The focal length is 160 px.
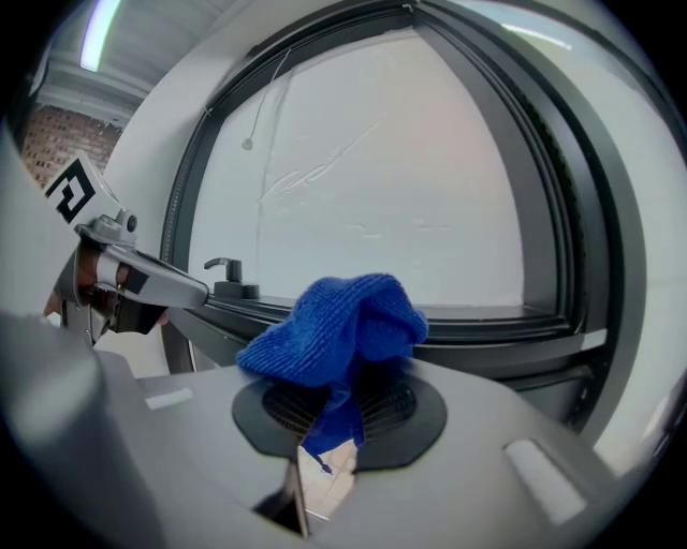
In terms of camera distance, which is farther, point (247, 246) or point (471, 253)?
point (247, 246)

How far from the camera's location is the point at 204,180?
0.433 m

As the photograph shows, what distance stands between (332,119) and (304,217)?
0.642ft

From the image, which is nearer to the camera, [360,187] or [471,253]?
[471,253]

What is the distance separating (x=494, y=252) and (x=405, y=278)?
10.6 cm

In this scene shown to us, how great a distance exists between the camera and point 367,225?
7.74 inches

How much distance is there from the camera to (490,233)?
0.140 m

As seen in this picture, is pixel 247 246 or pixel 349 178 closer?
pixel 349 178

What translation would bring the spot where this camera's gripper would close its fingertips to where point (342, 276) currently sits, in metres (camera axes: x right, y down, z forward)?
(0.005, -0.044, 0.100)

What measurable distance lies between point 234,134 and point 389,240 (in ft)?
2.044

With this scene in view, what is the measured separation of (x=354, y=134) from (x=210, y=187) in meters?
0.486

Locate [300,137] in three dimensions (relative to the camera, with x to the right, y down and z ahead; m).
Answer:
(-0.085, -0.254, 0.255)

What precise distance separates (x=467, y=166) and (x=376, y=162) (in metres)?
0.118

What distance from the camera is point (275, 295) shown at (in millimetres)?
251

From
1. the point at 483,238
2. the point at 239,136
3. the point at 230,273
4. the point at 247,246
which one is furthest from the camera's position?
the point at 239,136

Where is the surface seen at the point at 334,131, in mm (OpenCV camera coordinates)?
(-17, -235, 225)

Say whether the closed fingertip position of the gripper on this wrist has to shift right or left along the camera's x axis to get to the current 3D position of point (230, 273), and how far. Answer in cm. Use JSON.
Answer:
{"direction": "left", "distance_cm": 17.7}

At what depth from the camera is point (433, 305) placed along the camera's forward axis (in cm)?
16.3

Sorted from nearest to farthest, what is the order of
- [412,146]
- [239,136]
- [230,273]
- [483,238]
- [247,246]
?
[483,238] → [412,146] → [230,273] → [247,246] → [239,136]

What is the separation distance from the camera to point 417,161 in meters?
0.174

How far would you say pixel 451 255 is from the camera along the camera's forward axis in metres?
0.158

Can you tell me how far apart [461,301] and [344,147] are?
0.266 m

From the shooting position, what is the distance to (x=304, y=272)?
0.230 m

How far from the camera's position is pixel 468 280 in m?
0.149

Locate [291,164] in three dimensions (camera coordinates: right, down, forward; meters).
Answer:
(-0.096, -0.191, 0.256)

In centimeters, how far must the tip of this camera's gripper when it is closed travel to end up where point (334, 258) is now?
12.5
